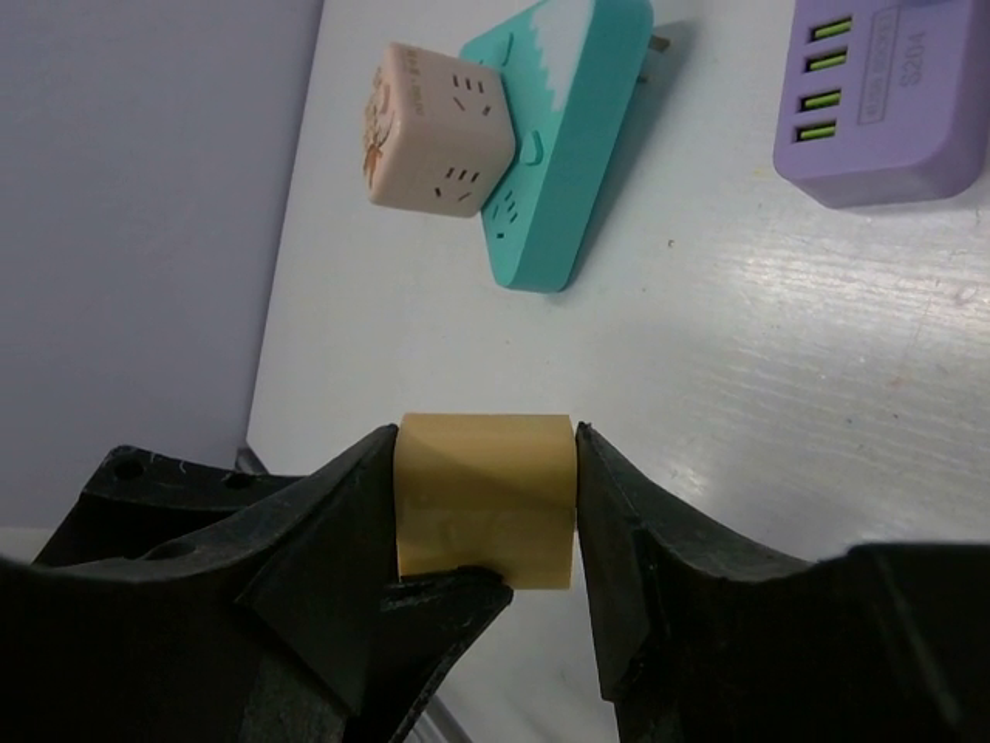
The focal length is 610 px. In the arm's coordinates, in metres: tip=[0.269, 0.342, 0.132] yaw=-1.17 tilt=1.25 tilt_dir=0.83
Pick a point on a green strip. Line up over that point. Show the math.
Green strip: at (840, 27)
Going straight down, the gripper lands at: (485, 443)
Gap right in the picture ≈ 0.056 m
Gap up in the picture ≈ 0.125 m
Picture right, in the arm's axes = (cos(yaw), sin(yaw)) = (cos(-1.17), sin(-1.17)) = (0.390, -0.921)
Picture up, in the arm's axes = (-sin(yaw), cos(yaw)) = (0.921, 0.390)
Move = gap right × picture right + gap up × picture up = 0.056 × (0.390, -0.921) + 0.125 × (0.921, 0.390) = (0.137, -0.003) m
Target = tip + move = (0.269, 0.342) + (0.137, -0.003) = (0.406, 0.339) m
Distance to move = √(0.137² + (-0.003)²) = 0.137 m
Lined up to begin with (within 0.02 m)? 0.137 ≥ 0.02, so no
